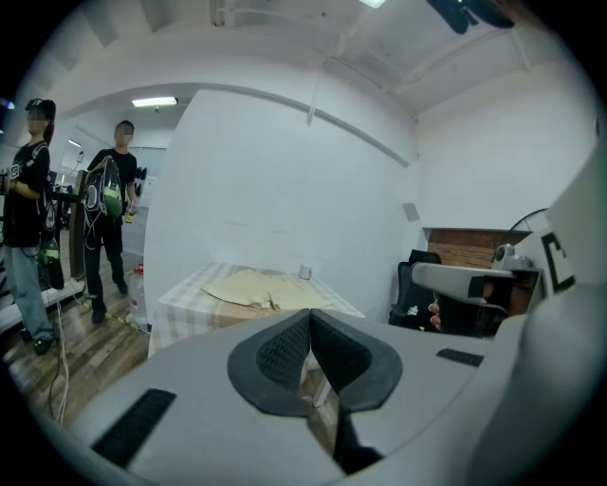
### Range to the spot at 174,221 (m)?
About 0.785 metres.

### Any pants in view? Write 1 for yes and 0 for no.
1

